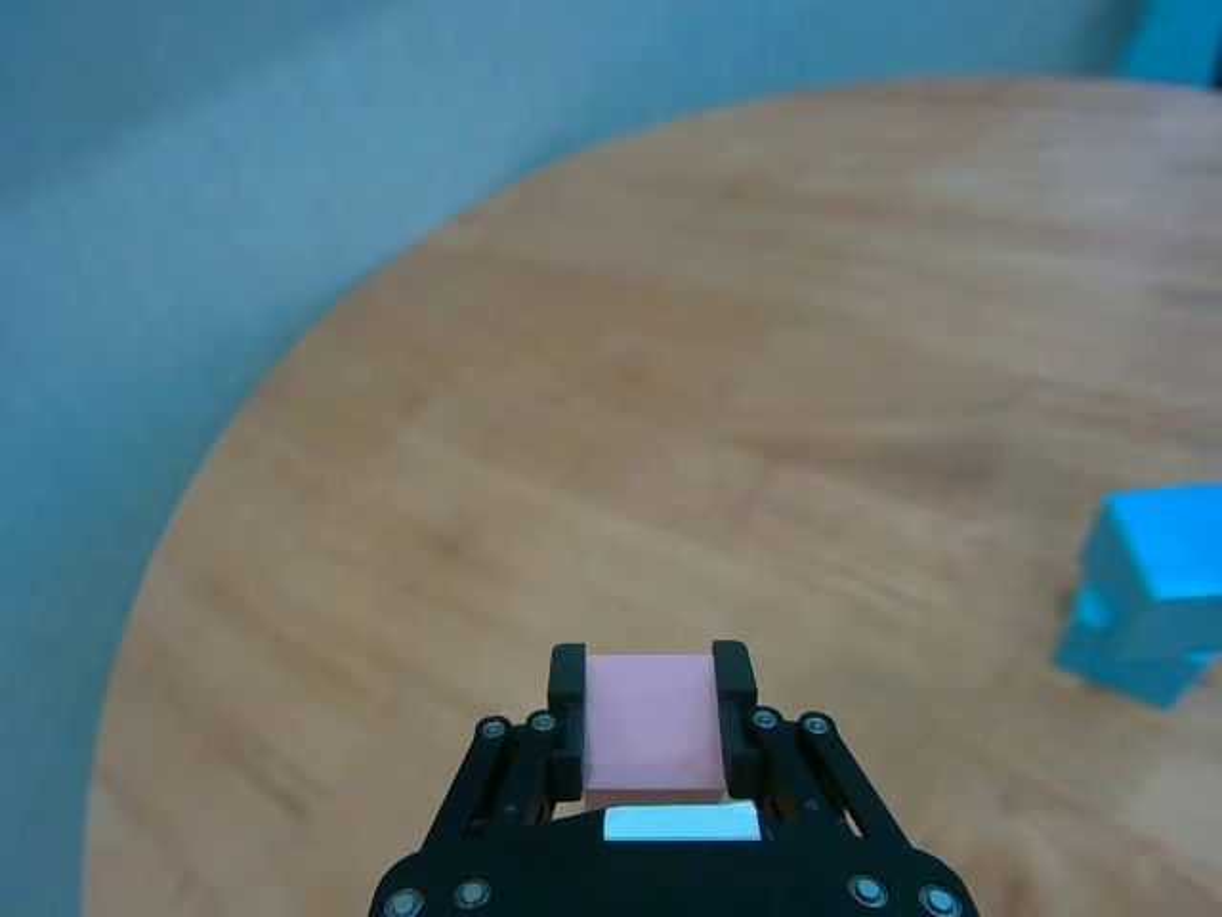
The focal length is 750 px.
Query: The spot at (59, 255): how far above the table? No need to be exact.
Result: 90 millimetres
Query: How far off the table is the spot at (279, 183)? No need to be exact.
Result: 68 millimetres
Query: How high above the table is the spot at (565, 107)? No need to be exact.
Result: 19 millimetres
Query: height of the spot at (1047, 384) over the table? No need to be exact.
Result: 0 millimetres
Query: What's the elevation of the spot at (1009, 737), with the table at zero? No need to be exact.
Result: 0 millimetres
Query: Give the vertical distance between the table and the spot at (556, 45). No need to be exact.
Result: 56 millimetres
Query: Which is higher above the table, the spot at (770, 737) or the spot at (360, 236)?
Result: the spot at (770, 737)
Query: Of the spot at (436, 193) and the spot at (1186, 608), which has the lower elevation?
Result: the spot at (436, 193)
